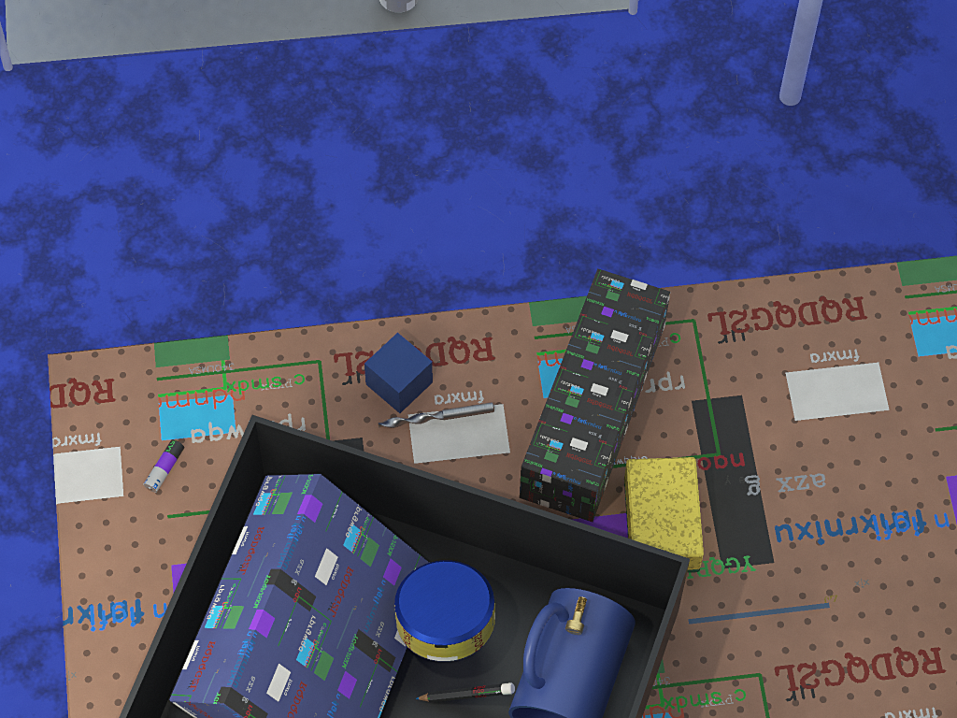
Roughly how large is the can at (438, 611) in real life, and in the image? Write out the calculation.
Real span ≈ 8.4 cm
Opposite edges: (395, 616), (494, 605)
Span in the image = sqrt((494 - 395)^2 + (616 - 605)^2) = 100 px
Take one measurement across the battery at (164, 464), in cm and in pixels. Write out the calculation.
Real span ≈ 5.1 cm
Opposite edges: (149, 489), (178, 442)
Span in the image = sqrt((178 - 149)^2 + (489 - 442)^2) = 55 px
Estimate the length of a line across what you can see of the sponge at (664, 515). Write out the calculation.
Real span ≈ 6.4 cm
Opposite edges: (627, 518), (699, 513)
Span in the image = sqrt((699 - 627)^2 + (518 - 513)^2) = 72 px
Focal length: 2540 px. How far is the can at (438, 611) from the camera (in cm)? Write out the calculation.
Distance from the camera = focal length * real span / span in the image = 2540 * 8.4 / 100 = 213.4 cm
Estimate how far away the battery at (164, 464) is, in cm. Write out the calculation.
Distance from the camera = focal length * real span / span in the image = 2540 * 5.1 / 55 = 235.5 cm
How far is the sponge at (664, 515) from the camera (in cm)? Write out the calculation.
Distance from the camera = focal length * real span / span in the image = 2540 * 6.4 / 72 = 225.8 cm
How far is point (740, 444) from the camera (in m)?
2.334
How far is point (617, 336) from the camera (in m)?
2.305
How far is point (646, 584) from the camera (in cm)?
222.2
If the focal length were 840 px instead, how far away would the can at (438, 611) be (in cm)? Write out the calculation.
Distance from the camera = focal length * real span / span in the image = 840 * 8.4 / 100 = 70.6 cm
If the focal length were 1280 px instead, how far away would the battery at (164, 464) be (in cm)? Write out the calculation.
Distance from the camera = focal length * real span / span in the image = 1280 * 5.1 / 55 = 118.7 cm
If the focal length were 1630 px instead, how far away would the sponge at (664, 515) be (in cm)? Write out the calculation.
Distance from the camera = focal length * real span / span in the image = 1630 * 6.4 / 72 = 144.9 cm
